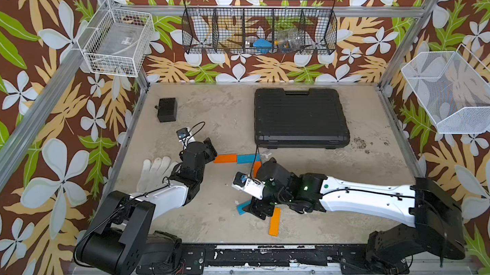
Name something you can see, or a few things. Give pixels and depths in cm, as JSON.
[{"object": "white cloth glove", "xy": [152, 174], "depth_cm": 92.7}, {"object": "black base rail", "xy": [350, 260], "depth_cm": 76.1}, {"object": "orange block", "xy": [273, 229], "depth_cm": 81.3}, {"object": "black wire basket", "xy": [222, 25], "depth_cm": 98.1}, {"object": "small black box", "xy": [167, 108], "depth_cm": 108.7}, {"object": "white mesh basket", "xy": [458, 95], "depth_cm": 81.2}]
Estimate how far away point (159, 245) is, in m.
0.585
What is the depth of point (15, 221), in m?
0.569
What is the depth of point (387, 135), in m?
1.054
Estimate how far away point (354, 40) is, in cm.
107.1
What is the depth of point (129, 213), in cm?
48.4
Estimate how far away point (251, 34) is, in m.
1.014
